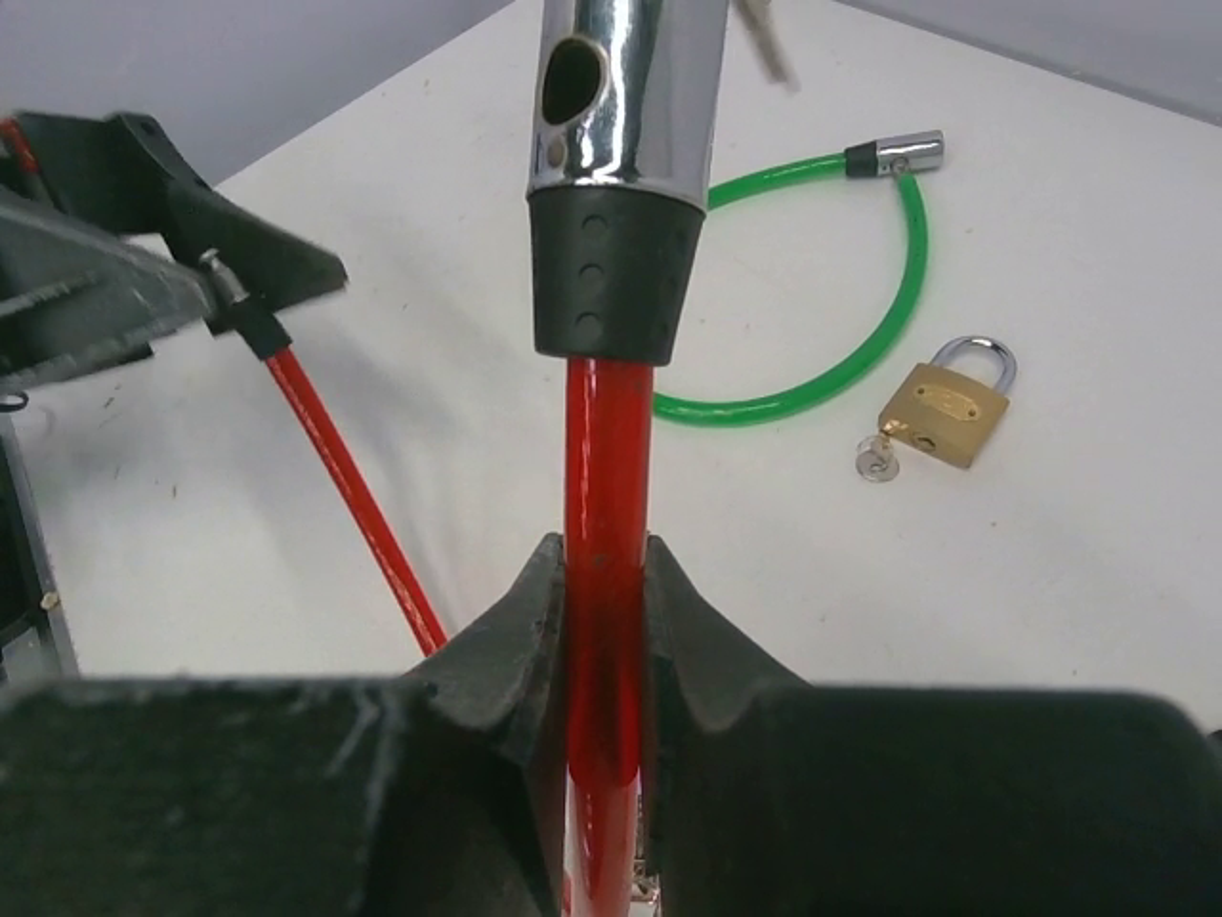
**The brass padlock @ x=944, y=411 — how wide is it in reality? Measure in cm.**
Maybe 4.8 centimetres.

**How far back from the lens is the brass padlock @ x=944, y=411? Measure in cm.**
About 35.5 centimetres.

